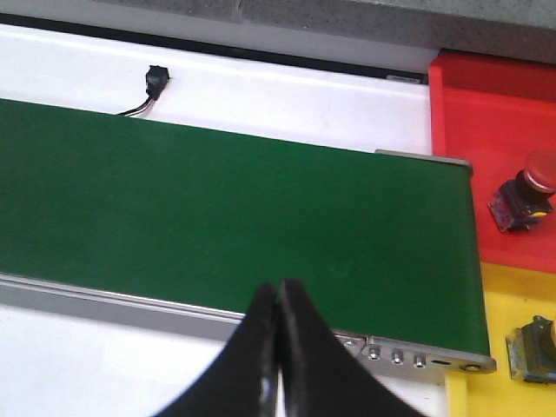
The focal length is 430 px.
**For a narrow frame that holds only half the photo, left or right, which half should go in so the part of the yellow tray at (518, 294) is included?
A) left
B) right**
B) right

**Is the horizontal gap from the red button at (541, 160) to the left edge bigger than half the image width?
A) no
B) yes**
B) yes

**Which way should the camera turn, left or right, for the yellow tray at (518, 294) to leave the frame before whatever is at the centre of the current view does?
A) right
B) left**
B) left

